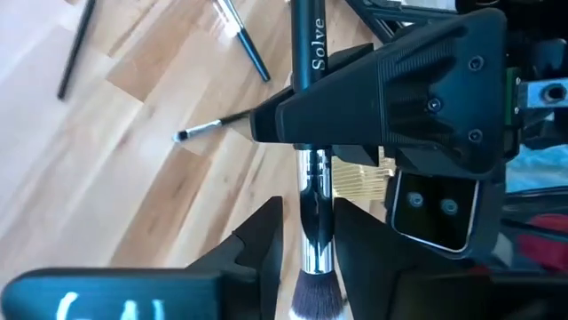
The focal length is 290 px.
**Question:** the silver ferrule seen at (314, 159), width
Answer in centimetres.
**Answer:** 1.1 cm

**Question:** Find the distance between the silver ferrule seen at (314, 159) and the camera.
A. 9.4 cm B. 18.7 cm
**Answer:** A.

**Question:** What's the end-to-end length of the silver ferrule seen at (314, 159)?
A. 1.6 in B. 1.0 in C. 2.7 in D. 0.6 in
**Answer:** A.

